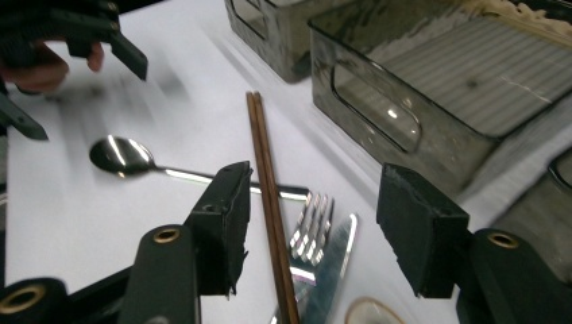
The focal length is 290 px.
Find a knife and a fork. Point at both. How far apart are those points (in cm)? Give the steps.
Knife: at (331, 273), depth ≈ 17.2 cm
Fork: at (308, 239), depth ≈ 19.0 cm
Offset across the image ≈ 1.9 cm
Depth offset = 19.0 - 17.2 = 1.8 cm
Straight-line distance = sqrt(offset across the image^2 + depth offset^2) = sqrt(1.9^2 + 1.8^2) = 2.6 cm
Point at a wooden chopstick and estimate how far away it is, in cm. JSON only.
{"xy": [270, 203], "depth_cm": 20.3}
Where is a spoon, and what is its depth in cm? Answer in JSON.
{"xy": [120, 155], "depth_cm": 23.9}
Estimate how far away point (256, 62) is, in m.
0.324
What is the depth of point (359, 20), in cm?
24.5
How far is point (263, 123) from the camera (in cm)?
25.4
